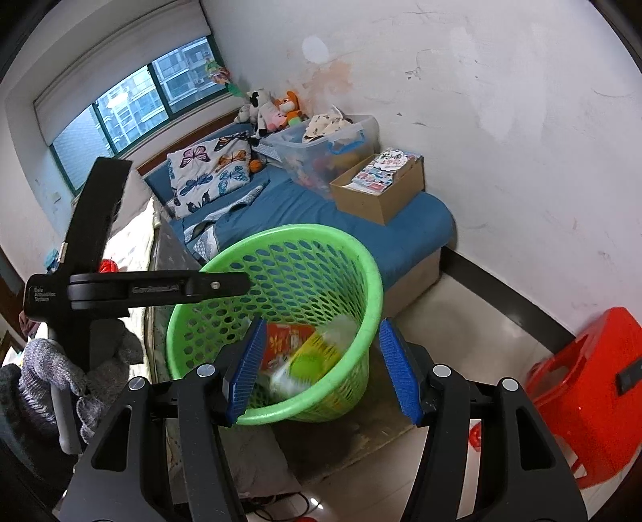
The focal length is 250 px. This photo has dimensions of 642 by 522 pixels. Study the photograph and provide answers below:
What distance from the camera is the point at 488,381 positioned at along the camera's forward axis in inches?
23.58

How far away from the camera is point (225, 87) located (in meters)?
1.924

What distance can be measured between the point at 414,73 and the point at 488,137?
0.936 ft

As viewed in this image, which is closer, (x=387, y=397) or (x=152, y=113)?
(x=387, y=397)

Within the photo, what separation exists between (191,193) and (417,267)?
4.539 ft

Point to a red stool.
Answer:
[594, 382]

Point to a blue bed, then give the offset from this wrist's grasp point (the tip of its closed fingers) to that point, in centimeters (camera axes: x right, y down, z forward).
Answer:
(401, 233), offset (23.0, -11.3, 57.3)

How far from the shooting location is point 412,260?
0.698m

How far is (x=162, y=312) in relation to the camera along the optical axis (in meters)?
0.297

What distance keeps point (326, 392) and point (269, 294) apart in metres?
0.262

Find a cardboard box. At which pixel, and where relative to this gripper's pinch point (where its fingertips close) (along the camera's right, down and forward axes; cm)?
(381, 189), offset (17.7, -25.0, 58.8)

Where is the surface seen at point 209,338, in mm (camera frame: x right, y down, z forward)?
(-167, 116, 324)

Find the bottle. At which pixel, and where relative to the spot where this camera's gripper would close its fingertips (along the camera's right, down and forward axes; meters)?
(309,363), offset (-0.020, 0.107, 0.189)

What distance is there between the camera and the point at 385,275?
0.663m

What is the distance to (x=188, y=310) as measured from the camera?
305 millimetres

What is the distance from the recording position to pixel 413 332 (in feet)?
2.693

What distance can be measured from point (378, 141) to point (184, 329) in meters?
0.901

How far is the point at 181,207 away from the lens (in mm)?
1400

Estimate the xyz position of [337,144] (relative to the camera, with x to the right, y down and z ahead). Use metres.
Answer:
(0.048, -0.391, 0.777)

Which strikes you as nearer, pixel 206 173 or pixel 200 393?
pixel 200 393

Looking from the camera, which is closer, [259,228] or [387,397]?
[387,397]
